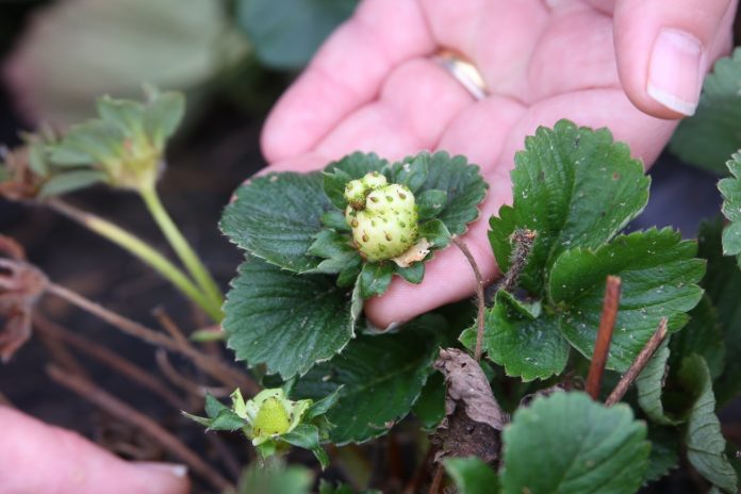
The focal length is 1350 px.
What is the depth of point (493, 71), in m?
0.366
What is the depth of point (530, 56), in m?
0.354
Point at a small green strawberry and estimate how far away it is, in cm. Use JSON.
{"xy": [381, 217], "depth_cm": 28.3}
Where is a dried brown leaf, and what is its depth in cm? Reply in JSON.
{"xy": [467, 410], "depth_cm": 27.0}
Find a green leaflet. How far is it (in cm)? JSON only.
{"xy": [567, 197], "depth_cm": 29.5}
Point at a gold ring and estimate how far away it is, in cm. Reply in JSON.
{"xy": [462, 72], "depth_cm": 38.1}
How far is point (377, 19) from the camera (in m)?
0.398
